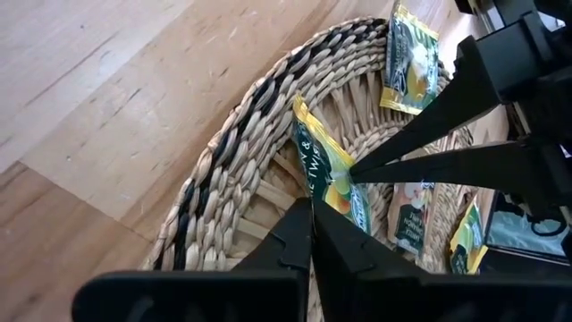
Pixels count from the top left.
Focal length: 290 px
distance from point [383, 128] to point [309, 138]? Use cm. Round it. Return JSON.
=> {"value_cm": 7}
distance from point [104, 21] to point [471, 239]? Use cm. Round it. Return JSON.
=> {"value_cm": 33}
distance from point [355, 172] to point [231, 138]? Use cm. Round it. Return JSON.
=> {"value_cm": 8}
